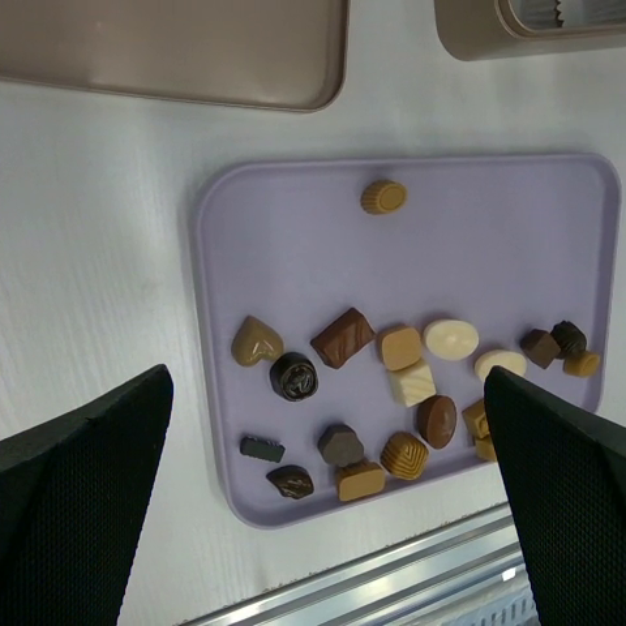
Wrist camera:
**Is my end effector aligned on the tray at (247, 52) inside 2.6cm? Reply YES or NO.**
NO

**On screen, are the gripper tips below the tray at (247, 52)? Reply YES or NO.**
YES.

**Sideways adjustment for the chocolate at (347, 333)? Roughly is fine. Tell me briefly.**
Maybe 1cm to the right.

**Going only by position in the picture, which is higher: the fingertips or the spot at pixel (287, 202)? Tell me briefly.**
In the picture, the spot at pixel (287, 202) appears higher than the fingertips.

